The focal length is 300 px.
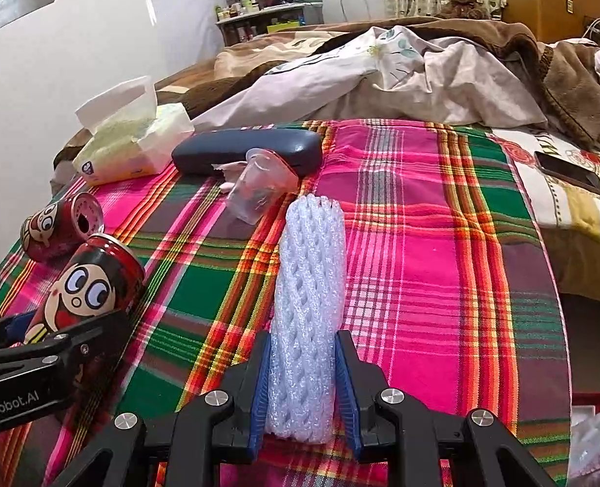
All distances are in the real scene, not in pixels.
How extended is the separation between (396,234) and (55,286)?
203mm

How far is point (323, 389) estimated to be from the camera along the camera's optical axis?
9.8 centimetres

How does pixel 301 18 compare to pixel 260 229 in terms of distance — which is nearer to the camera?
pixel 260 229

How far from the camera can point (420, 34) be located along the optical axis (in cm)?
50.7

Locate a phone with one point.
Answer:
[571,171]

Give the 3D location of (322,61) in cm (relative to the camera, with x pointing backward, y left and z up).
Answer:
(-45.8, -4.0, 32.1)

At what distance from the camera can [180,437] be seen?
0.184 feet

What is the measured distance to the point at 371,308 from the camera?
5.68 inches

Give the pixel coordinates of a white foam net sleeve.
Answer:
(308, 303)

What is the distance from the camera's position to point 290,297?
119mm

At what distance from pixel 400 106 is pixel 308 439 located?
51.9cm

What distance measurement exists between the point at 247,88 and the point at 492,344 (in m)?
0.484

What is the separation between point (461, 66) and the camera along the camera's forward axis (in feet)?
1.537

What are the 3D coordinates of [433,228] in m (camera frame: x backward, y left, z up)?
(-0.175, -0.083, 0.010)

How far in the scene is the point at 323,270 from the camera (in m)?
0.127

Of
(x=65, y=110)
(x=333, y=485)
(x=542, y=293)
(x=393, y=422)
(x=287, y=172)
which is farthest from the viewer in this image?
(x=65, y=110)

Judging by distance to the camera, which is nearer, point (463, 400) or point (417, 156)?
point (463, 400)

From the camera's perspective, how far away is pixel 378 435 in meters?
0.063

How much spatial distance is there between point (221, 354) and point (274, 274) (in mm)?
54
